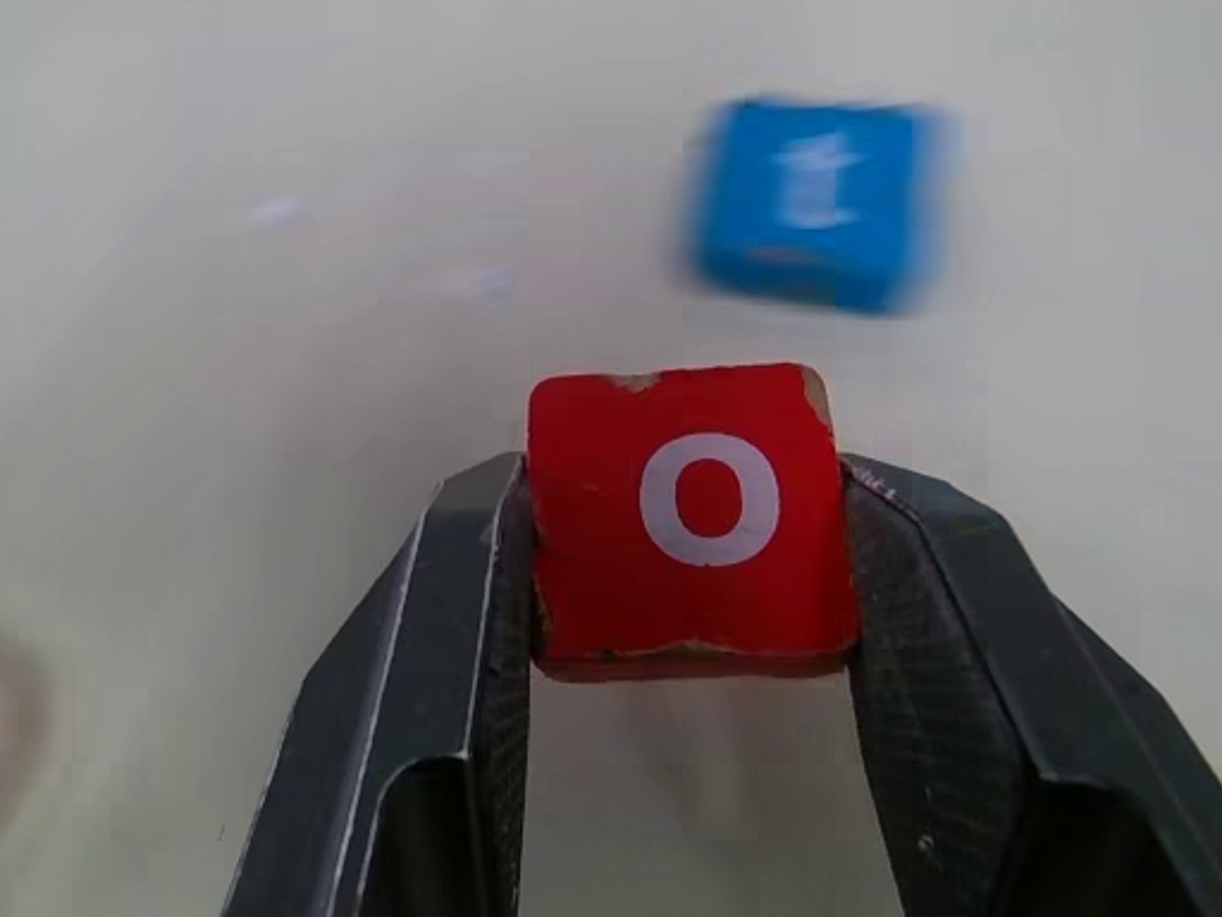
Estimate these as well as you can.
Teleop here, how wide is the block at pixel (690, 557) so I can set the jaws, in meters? About 0.030 meters.
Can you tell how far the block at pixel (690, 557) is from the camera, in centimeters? That's 9.2 centimeters.
